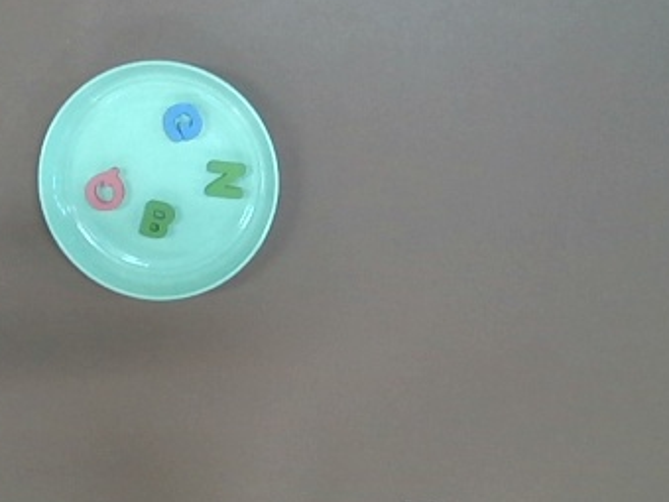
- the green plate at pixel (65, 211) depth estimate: 621 millimeters
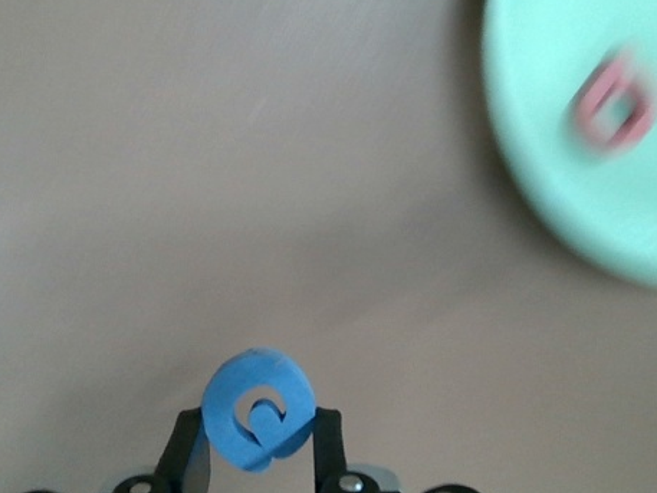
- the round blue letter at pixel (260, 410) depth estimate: 149 millimeters
